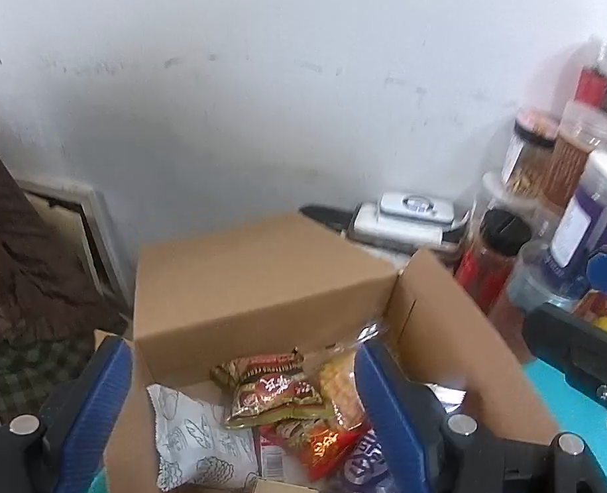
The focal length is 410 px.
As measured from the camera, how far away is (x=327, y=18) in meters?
0.423

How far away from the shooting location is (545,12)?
1.101 feet

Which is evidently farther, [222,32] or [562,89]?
[222,32]

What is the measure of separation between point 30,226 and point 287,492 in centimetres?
67.4

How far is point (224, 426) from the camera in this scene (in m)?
0.274

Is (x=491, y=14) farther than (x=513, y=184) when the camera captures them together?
No

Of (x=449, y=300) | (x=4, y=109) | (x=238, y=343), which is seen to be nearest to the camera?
(x=449, y=300)

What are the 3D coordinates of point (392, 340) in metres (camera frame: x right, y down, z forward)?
(0.088, 0.090, 0.384)

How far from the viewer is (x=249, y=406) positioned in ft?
0.912

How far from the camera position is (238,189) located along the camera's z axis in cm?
63.0

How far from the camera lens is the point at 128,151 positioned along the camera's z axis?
2.118 ft

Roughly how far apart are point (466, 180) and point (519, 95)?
5.37 inches

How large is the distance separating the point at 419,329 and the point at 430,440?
0.910ft

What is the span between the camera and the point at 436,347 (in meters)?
0.321

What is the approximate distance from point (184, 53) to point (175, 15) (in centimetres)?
5.7

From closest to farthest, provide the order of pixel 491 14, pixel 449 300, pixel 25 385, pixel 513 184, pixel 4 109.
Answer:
pixel 449 300 → pixel 491 14 → pixel 513 184 → pixel 25 385 → pixel 4 109

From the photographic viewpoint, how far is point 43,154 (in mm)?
718

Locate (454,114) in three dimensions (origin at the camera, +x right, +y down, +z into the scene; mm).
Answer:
(188, -156, 454)

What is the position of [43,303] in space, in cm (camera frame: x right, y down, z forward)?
(-48.4, 11.3, 64.8)

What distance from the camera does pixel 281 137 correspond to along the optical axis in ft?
1.800

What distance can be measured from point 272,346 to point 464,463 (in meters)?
0.294

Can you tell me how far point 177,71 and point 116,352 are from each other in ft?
1.712

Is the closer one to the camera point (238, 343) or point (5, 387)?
point (238, 343)
